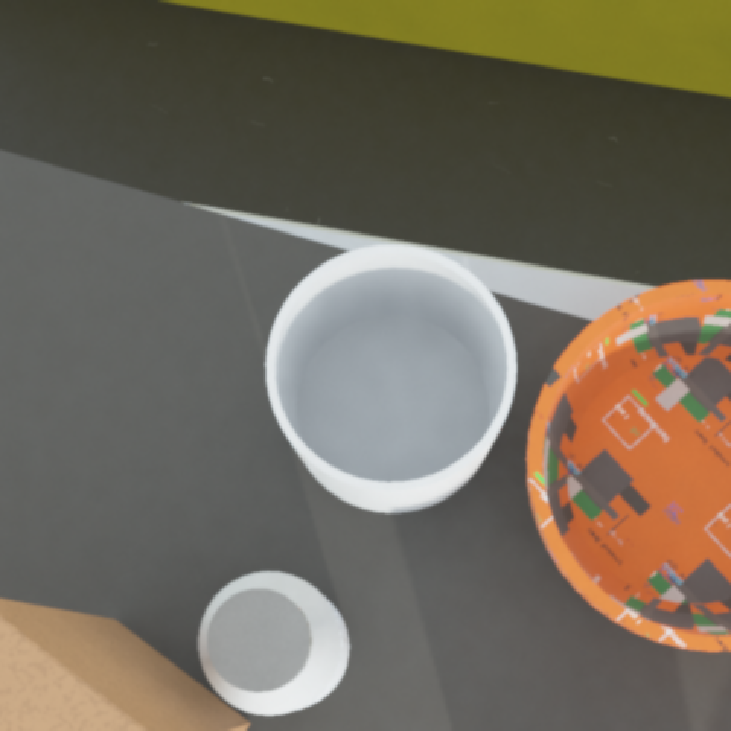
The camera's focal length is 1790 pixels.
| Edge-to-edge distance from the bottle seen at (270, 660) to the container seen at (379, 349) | 3.3 centimeters |
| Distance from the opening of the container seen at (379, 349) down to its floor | 9.4 centimeters |
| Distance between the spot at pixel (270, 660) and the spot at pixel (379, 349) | 18.1 centimeters |
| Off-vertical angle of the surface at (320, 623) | 18° |
